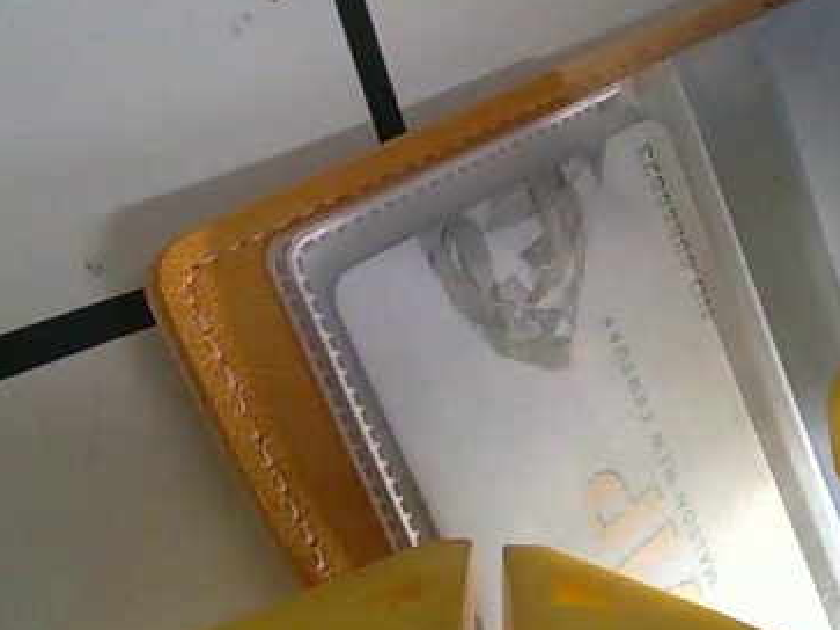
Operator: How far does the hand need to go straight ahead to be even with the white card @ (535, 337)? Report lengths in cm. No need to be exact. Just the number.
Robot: 2
